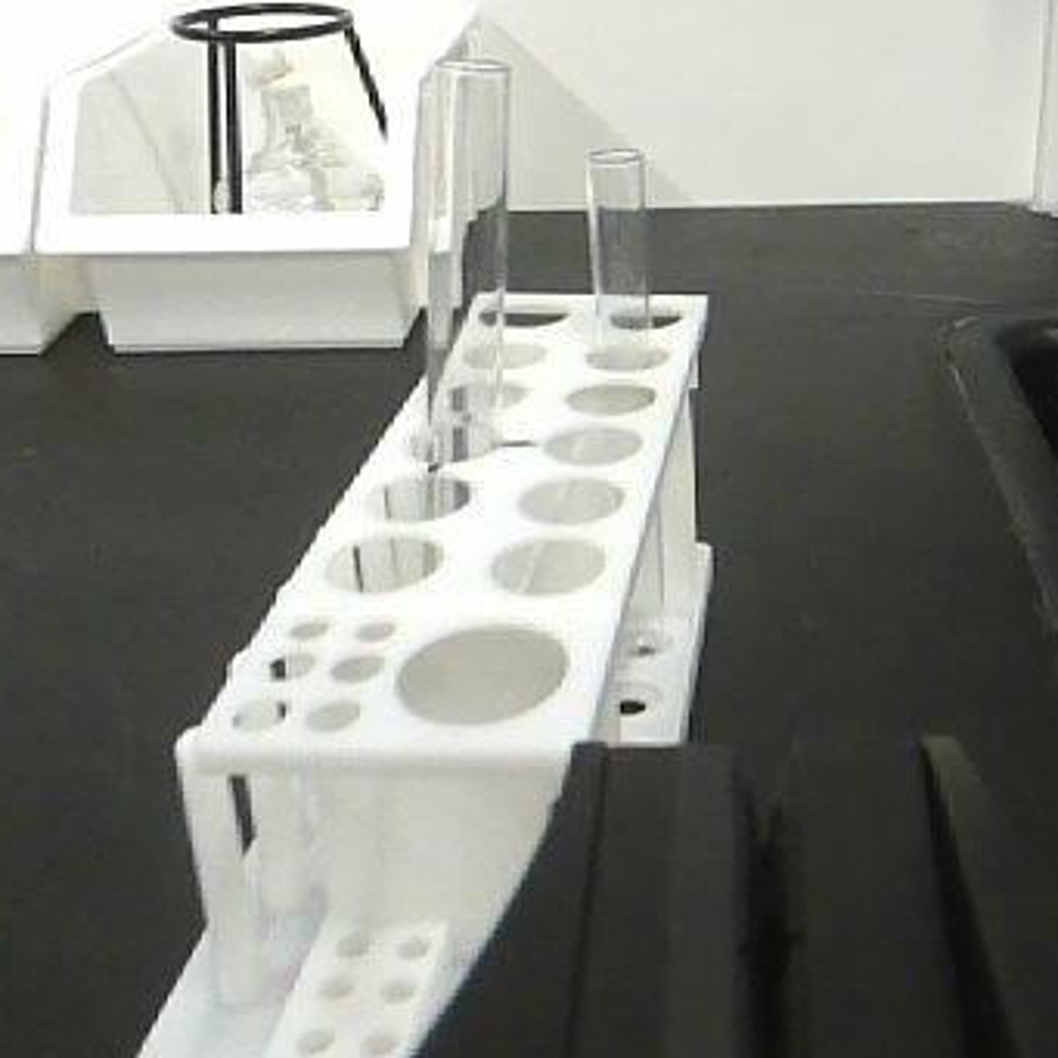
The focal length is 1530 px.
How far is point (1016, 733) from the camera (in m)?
0.419
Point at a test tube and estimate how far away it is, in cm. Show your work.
Pixel: (463, 91)
Edges: (460, 60), (460, 457)
Size in the image = 457 − 60 = 397 px
Actual size ≈ 9.0 cm
Depth = focal length × actual size / size in the image = 1530 × 9.0 / 397 = 34.7 cm
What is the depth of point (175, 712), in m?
0.431
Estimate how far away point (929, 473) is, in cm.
56.6
